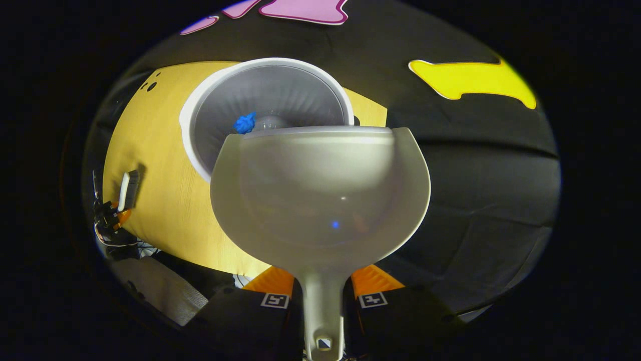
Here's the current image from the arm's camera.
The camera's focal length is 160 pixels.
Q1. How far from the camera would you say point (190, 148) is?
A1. About 134 mm.

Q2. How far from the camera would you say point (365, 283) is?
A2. About 86 mm.

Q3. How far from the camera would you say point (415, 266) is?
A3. About 514 mm.

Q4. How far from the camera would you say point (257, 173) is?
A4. About 163 mm.

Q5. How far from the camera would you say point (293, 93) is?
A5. About 236 mm.

